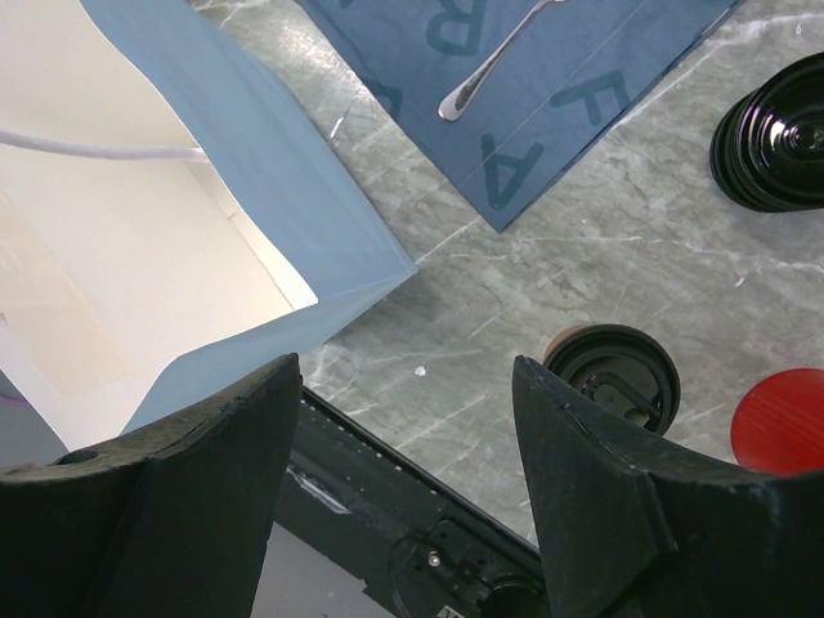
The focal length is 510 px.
Fingertips to the lid located at (613, 363): how far (meters)? Leave out the unit.
0.206
